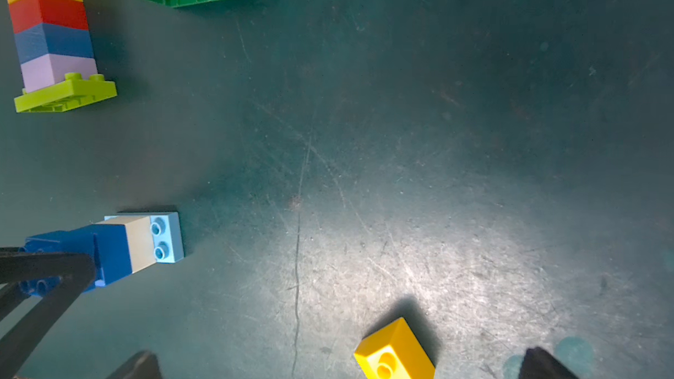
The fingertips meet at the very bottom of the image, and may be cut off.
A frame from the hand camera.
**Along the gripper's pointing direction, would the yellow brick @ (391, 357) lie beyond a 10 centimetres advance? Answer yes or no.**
no

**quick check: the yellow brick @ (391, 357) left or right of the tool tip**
right

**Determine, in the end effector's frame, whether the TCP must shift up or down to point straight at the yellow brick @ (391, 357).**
down

